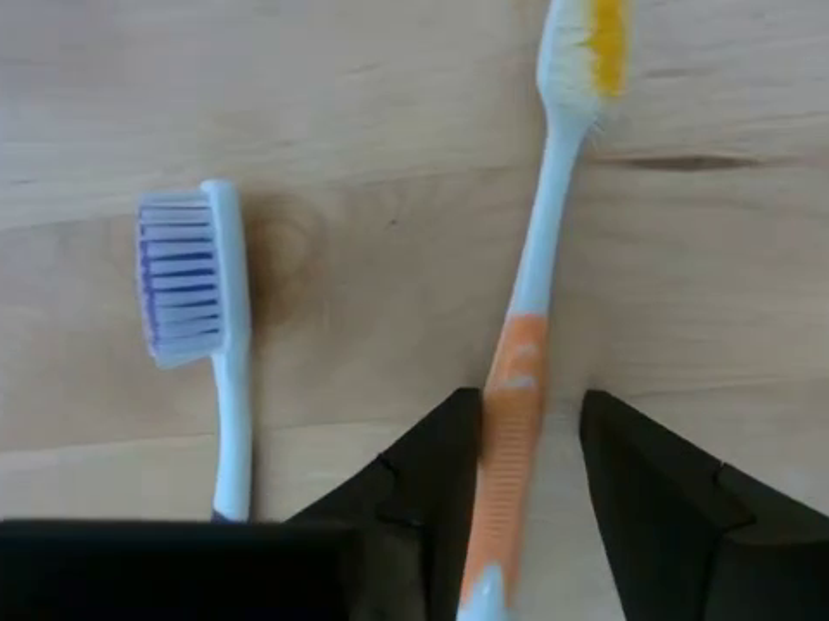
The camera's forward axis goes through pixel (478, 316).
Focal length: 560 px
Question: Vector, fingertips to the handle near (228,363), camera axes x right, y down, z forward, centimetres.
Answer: (-5.5, -1.1, -0.8)

